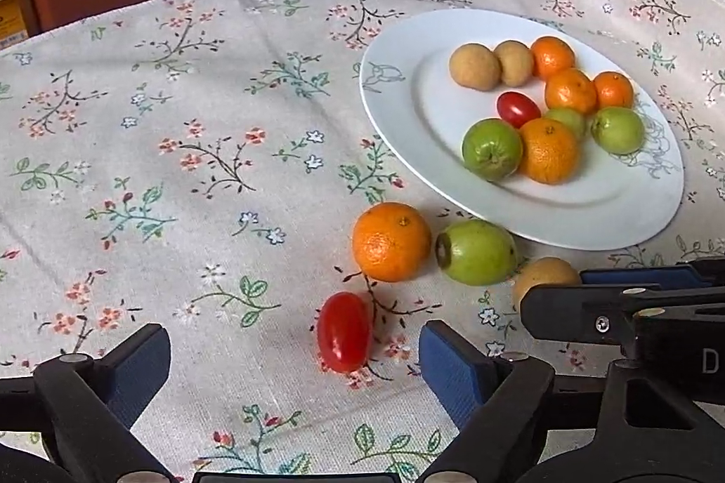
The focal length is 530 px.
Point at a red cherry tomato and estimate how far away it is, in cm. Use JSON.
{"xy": [341, 323], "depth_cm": 18.7}
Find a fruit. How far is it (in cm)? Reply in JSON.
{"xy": [474, 251], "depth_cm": 20.2}
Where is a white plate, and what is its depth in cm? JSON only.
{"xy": [615, 203], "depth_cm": 23.3}
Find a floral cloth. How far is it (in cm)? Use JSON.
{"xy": [178, 162], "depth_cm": 25.9}
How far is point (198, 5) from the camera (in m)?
0.339
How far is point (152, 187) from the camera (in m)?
0.246
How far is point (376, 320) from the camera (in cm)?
20.5
